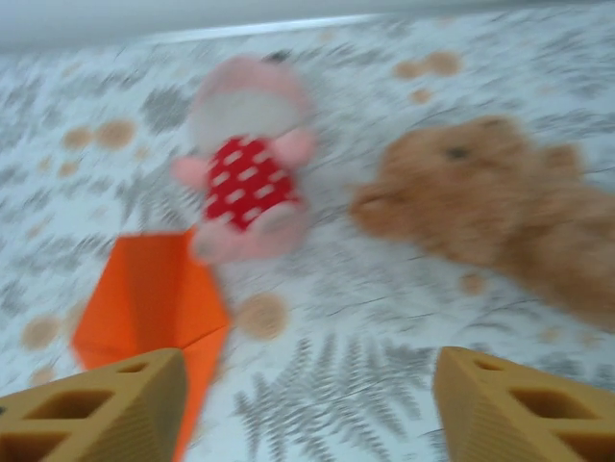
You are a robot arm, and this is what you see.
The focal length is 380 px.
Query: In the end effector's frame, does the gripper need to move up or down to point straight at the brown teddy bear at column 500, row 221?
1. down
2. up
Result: 1.
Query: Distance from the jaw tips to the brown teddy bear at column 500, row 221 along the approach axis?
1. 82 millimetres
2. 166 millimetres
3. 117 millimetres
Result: 2.
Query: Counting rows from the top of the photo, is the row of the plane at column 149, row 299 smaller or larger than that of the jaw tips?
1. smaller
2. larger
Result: 1.
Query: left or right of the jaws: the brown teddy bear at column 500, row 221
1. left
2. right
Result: 2.
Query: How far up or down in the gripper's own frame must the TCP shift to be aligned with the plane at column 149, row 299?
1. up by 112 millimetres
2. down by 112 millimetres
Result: 2.
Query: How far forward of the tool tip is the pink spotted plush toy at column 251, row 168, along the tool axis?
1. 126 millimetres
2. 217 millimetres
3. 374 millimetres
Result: 2.
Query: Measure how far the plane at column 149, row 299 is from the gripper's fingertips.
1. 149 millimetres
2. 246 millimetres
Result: 2.
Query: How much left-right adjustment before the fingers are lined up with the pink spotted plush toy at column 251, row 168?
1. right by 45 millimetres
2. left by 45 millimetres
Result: 2.
